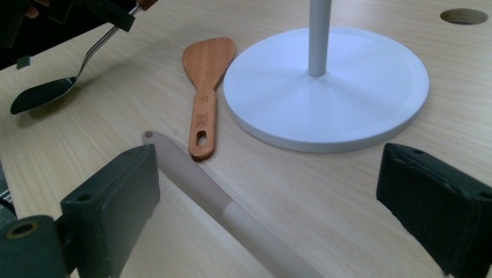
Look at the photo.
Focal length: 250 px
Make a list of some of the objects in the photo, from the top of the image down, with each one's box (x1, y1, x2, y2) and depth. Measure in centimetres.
1. white round stand: [224, 28, 429, 153], 23.7 cm
2. wooden spatula: [182, 37, 236, 161], 32.7 cm
3. beige utensil handle: [188, 89, 217, 161], 24.0 cm
4. beige utensil handle: [142, 131, 323, 278], 22.5 cm

